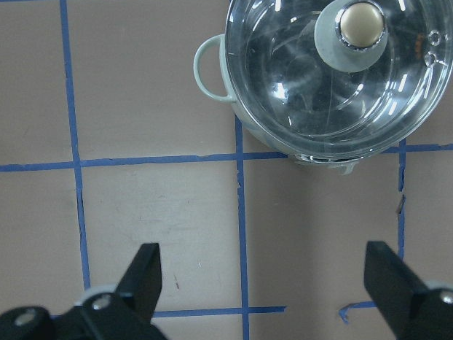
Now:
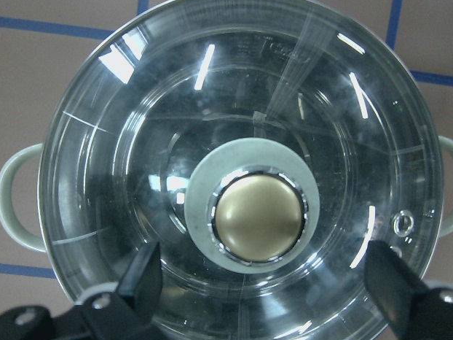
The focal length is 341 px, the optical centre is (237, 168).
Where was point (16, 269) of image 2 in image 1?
[170, 158]
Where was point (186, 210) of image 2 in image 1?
[317, 40]
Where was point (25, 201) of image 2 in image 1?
[170, 110]
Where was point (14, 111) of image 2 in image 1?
[155, 49]
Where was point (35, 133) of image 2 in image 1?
[171, 62]
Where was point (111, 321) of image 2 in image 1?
on the gripper
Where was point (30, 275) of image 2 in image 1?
[179, 161]
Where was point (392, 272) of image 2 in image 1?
on the gripper
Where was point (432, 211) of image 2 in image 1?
[450, 32]
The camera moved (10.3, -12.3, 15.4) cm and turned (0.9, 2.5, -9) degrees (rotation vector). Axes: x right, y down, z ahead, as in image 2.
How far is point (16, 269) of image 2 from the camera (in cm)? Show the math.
Same point in image 1: (170, 158)
Lens distortion: small
Corrected for the turn = (170, 158) rotated by (-0.9, -2.5, 9) degrees = (157, 152)
Parallax in x = 157 - 16 = 141 px
Pixels from centre = 157 - 237 = -80 px
Depth = (focal length * move right - pixels from centre * move ahead) / parallax = (341 * 10.3 - (-80) * 15.4) / 141 = (3512.3 - (-1232)) / 141 = 4744.3 / 141 = 33.6 cm
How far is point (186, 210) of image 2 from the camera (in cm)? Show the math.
Same point in image 1: (317, 40)
Lens distortion: small
Corrected for the turn = (317, 40) rotated by (-0.9, -2.5, 9) degrees = (319, 60)
Parallax in y = 60 - 210 = -150 px
Pixels from centre = 60 - 168 = -108 px
Depth = (focal length * move down - pixels from centre * move ahead) / parallax = (341 * (-12.3) - (-108) * 15.4) / (-150) = (-4194.3 - (-1663.2)) / (-150) = -2531.1 / (-150) = 16.9 cm
